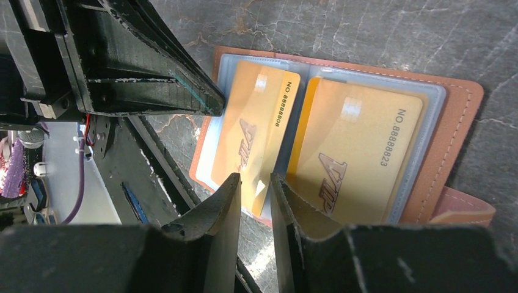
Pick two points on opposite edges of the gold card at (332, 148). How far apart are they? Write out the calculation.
Physical size ≈ 5.3 cm
Edge pixels: (295, 140), (401, 165)
Size in the image = √((401 - 295)² + (165 - 140)²) = 109 px
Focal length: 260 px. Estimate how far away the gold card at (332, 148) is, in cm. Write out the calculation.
Distance from the camera = focal length × physical size / size in the image = 260 × 5.3 / 109 = 12.6 cm
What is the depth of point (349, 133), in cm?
12.2
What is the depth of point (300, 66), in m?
0.140
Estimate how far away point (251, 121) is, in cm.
16.1
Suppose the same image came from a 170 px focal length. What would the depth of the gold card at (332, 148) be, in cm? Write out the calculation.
Distance from the camera = focal length × physical size / size in the image = 170 × 5.3 / 109 = 8.3 cm
